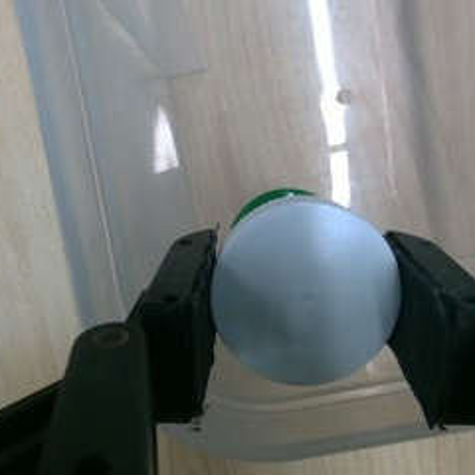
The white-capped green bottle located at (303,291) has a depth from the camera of 8 centimetres.
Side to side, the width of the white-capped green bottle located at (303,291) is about 4 centimetres.
